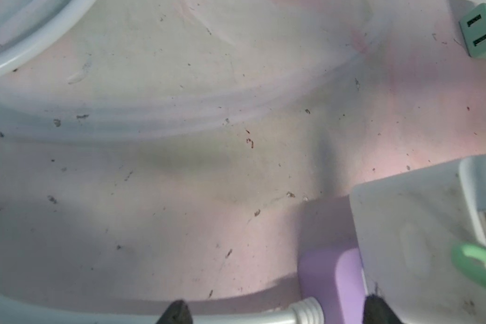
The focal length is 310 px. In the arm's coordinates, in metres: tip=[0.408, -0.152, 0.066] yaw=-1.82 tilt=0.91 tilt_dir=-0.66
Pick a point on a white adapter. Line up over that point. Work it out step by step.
White adapter: at (420, 241)
Spot straight below the gripper: (223, 284)
Gap right in the picture ≈ 0.051 m
Gap up in the picture ≈ 0.016 m
Picture right, in the arm's axes = (cos(yaw), sin(yaw)) = (cos(-1.82), sin(-1.82)) = (-0.247, -0.969)
Picture up, in the arm's axes = (-sin(yaw), cos(yaw)) = (0.969, -0.247)
Move = gap right × picture right + gap up × picture up = 0.051 × (-0.247, -0.969) + 0.016 × (0.969, -0.247) = (0.003, -0.053) m
Target = tip + move = (0.408, -0.152) + (0.003, -0.053) = (0.411, -0.205) m
Distance to move = √(0.003² + (-0.053)²) = 0.053 m
Already lined up (within 0.02 m)? 0.053 ≥ 0.02, so no
